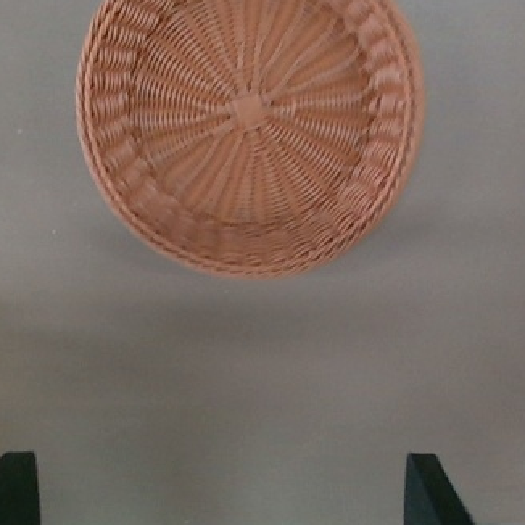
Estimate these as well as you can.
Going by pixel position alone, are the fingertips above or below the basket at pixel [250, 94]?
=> In the photo, the fingertips are below the basket at pixel [250, 94].
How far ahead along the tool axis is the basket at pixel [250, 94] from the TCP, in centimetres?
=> 42.8 centimetres in the pointing direction.
